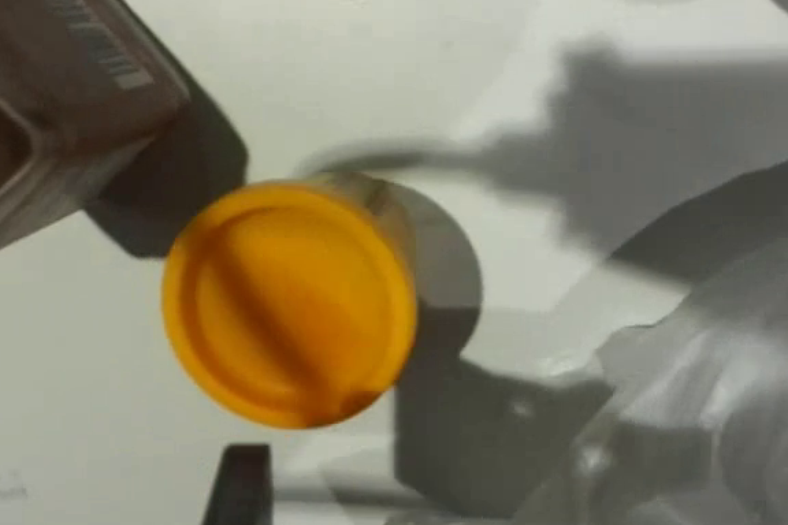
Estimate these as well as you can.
Grasp planning: width of the orange-topped tub? Give it in cm.
Answer: ~5.1 centimetres
Give the depth of the orange-topped tub relative to the camera. Give it in cm.
Answer: ~19.7 centimetres
